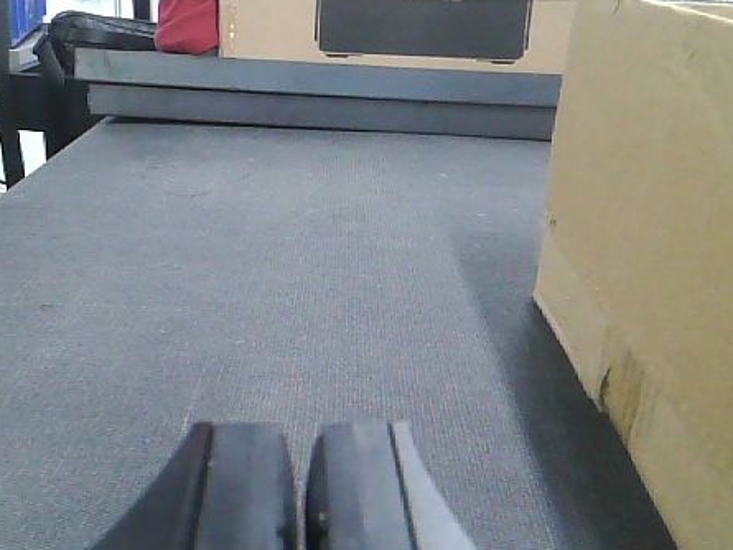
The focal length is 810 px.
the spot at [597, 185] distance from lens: 42.7 cm
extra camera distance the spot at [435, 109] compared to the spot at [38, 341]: 50.9 cm
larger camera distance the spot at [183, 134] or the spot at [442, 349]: the spot at [183, 134]
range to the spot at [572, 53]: 47.5 cm
